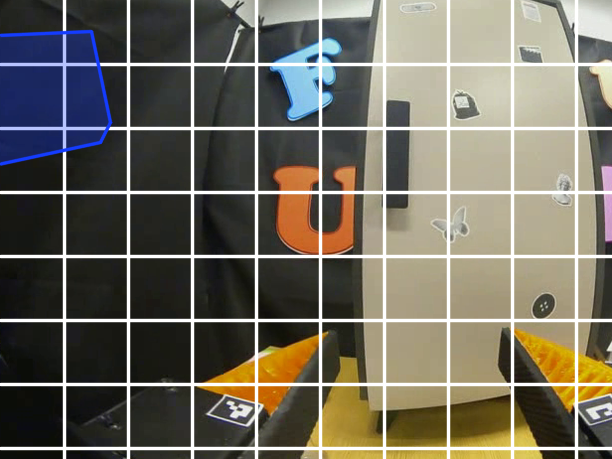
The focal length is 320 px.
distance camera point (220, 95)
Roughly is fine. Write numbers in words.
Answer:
ninety-nine centimetres
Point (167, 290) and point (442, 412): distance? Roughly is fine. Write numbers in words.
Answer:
seventy-seven centimetres
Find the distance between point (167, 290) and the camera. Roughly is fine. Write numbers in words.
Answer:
eighty-six centimetres
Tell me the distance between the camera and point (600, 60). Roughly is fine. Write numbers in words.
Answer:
fifty-eight centimetres
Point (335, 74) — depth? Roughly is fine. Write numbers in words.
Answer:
eighty-nine centimetres
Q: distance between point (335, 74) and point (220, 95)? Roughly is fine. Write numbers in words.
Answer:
forty-one centimetres
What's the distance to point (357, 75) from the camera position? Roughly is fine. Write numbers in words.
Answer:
eighty-seven centimetres
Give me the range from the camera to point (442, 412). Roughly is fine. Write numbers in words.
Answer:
forty-eight centimetres
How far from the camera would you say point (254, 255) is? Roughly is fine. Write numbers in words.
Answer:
ninety-four centimetres
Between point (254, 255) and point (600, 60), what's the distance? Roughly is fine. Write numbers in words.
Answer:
one hundred thirty-eight centimetres
